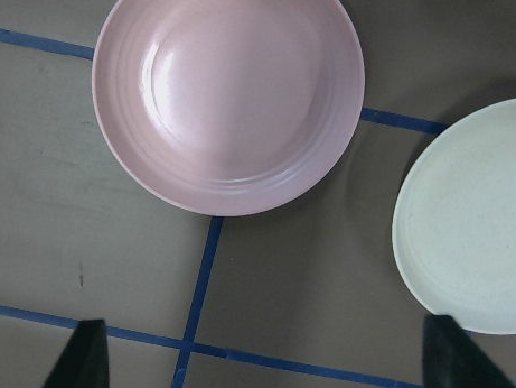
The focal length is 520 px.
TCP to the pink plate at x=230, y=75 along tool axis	23.3 cm.
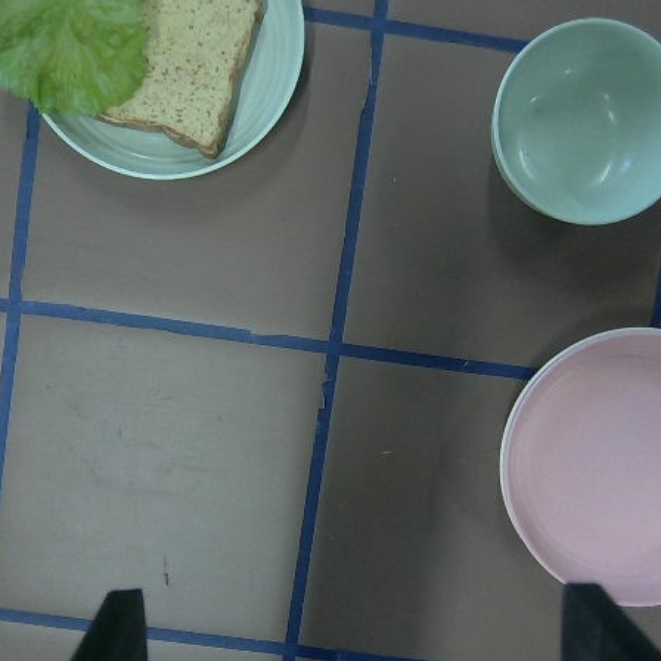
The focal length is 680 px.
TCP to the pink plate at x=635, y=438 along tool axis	36.0 cm.
